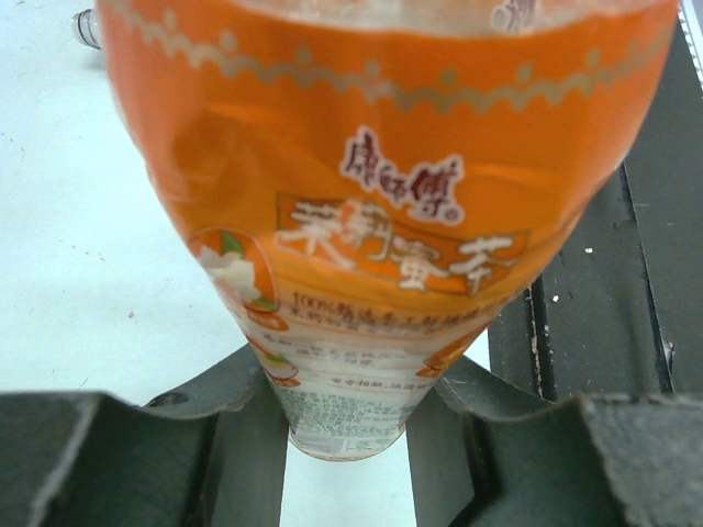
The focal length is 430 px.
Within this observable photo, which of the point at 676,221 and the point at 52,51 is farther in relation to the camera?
the point at 52,51

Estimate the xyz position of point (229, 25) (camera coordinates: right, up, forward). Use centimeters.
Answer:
(-1.2, 2.3, 4.1)

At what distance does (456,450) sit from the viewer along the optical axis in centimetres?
6.8

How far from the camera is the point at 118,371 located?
0.296 meters

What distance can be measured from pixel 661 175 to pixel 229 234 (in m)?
0.305

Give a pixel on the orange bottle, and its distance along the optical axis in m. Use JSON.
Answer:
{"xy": [385, 220], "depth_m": 0.050}

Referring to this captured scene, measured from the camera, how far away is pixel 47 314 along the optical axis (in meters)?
0.323

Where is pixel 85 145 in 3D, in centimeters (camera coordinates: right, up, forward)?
(-23.8, 10.7, 37.5)

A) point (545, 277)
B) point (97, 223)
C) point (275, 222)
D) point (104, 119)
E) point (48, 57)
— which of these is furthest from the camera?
point (48, 57)

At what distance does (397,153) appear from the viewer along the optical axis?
45 mm

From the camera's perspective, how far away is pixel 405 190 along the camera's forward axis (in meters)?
0.047

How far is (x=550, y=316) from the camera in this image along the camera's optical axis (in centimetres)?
25.5

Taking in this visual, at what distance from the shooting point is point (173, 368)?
290 millimetres

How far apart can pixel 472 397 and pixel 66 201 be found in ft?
1.290

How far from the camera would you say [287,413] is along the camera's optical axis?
0.106m

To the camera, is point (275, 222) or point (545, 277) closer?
point (275, 222)

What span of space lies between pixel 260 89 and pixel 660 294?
27.6 centimetres

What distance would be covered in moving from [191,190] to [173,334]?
10.79 inches
